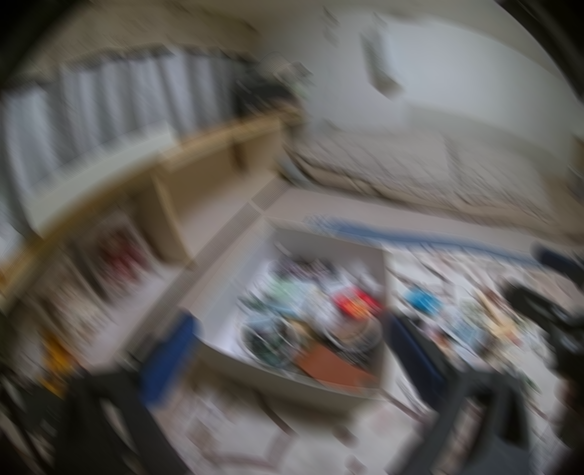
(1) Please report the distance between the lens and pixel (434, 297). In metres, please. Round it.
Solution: 0.43
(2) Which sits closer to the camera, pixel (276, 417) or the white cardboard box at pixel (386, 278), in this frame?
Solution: pixel (276, 417)
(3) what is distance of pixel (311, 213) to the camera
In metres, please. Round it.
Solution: 0.79
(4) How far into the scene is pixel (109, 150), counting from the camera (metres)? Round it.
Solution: 0.24
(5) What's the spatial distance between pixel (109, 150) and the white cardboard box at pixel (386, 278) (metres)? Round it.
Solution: 0.52
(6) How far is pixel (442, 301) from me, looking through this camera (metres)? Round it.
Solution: 0.43
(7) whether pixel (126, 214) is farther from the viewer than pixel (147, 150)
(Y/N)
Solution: Y
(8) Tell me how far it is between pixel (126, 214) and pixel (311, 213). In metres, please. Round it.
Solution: 0.59
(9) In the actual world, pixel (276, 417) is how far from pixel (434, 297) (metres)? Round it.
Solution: 0.41
